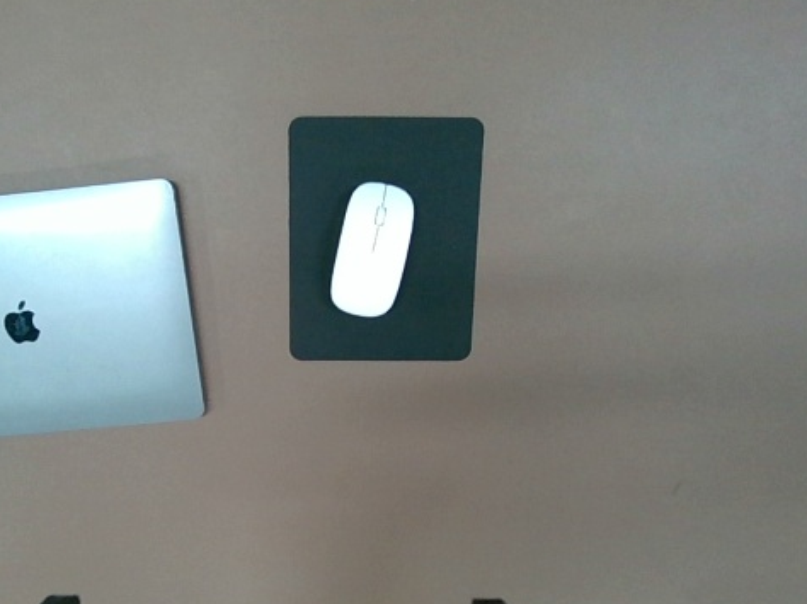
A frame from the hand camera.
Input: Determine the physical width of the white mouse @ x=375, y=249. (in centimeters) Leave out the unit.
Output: 5.8
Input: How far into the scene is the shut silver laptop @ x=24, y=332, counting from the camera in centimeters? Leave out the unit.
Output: 58.4
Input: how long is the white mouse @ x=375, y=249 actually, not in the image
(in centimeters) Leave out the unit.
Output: 11.1
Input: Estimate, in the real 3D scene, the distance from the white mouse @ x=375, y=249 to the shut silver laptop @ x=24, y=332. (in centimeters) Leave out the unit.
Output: 31.7
